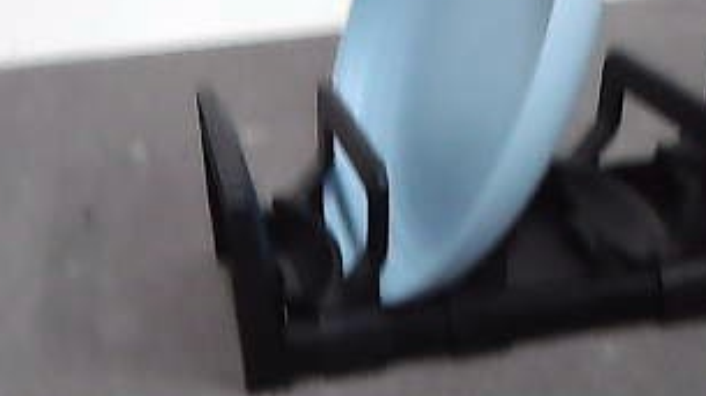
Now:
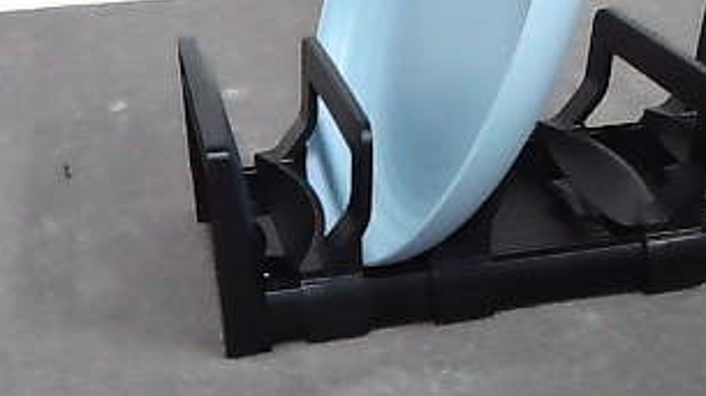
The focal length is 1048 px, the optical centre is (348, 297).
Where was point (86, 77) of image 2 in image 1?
[107, 124]
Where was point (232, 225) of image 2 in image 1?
[250, 263]
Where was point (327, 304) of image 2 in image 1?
[346, 341]
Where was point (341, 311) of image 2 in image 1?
[359, 348]
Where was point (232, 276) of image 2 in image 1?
[251, 313]
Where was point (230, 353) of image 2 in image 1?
[250, 389]
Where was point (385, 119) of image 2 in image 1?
[400, 159]
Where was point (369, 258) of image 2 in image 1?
[386, 295]
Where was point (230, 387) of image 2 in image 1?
out of view
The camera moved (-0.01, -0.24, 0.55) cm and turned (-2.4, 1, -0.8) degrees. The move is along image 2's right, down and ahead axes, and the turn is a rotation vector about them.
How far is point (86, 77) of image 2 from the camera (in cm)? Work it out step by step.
Match in image 1: (107, 124)
Lens distortion: small
Without the rotation = (107, 124) rotated by (2.4, -1, 0.8) degrees = (88, 74)
Disparity in y = 74 - 77 = -3 px, too small to triangulate
Depth ≈ 59.7 cm
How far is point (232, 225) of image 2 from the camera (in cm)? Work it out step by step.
Match in image 1: (250, 263)
Lens distortion: small
Without the rotation = (250, 263) rotated by (2.4, -1, 0.8) degrees = (232, 217)
Disparity in y = 217 - 225 = -8 px, too small to triangulate
Depth ≈ 34.5 cm
